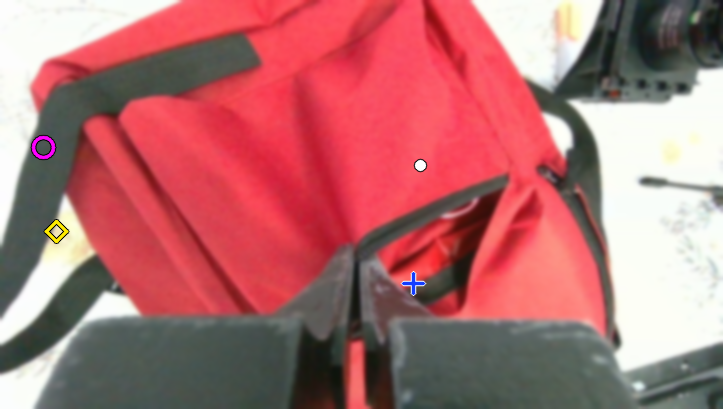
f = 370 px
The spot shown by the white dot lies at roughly 211 millimeters from the camera.
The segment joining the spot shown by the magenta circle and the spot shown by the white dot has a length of 219 millimeters.
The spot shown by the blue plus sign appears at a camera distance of 249 millimeters.
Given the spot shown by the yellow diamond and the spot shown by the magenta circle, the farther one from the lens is the spot shown by the yellow diamond.
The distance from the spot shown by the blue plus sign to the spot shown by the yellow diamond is 274 millimeters.
